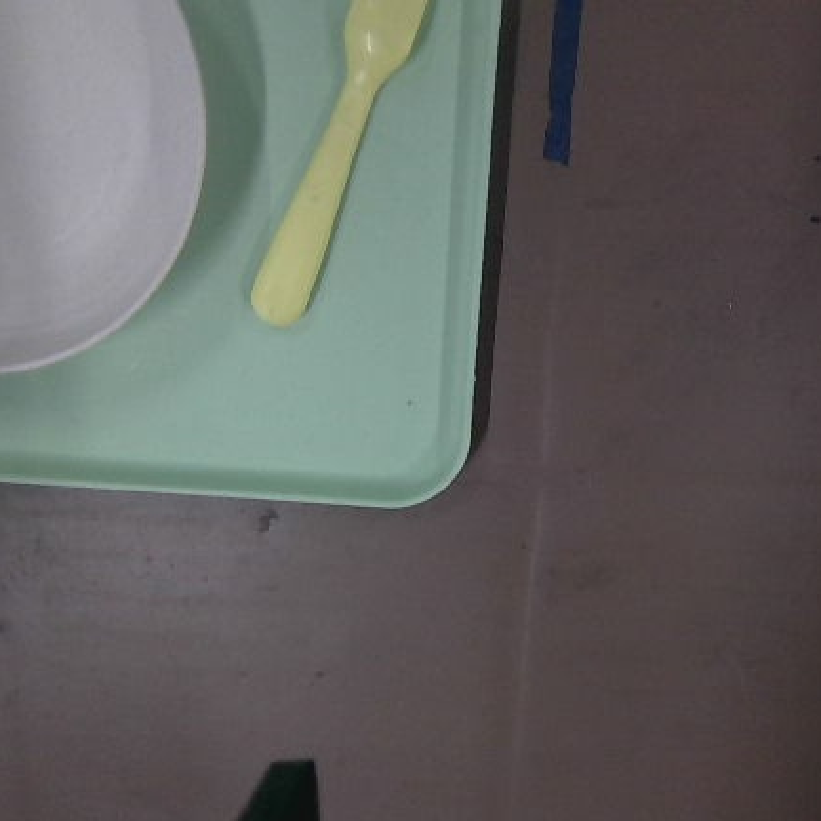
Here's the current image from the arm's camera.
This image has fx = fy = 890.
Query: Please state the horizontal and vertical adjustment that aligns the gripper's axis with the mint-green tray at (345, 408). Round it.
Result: left 3 inches, up 2 inches
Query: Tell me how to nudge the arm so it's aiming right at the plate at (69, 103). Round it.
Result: left 7 inches, up 7 inches
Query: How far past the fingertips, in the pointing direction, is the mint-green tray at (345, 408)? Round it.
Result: approx. 9 inches
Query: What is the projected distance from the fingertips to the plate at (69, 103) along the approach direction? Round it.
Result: approx. 8 inches
